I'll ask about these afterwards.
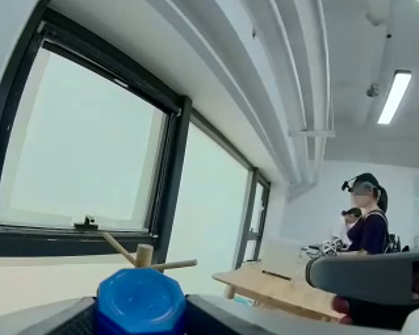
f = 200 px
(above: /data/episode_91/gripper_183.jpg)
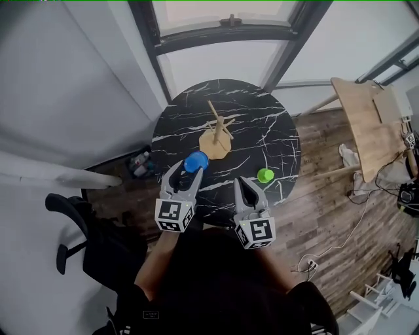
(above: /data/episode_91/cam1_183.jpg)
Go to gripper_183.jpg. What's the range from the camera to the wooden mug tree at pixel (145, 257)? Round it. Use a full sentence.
The z-distance from the camera to the wooden mug tree at pixel (145, 257) is 23cm.
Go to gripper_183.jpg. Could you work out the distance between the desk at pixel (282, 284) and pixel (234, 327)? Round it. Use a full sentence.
Between the desk at pixel (282, 284) and pixel (234, 327), the distance is 143cm.
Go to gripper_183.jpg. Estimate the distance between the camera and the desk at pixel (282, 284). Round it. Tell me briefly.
The desk at pixel (282, 284) sits 122cm from the camera.
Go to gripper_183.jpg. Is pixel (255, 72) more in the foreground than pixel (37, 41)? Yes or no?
No
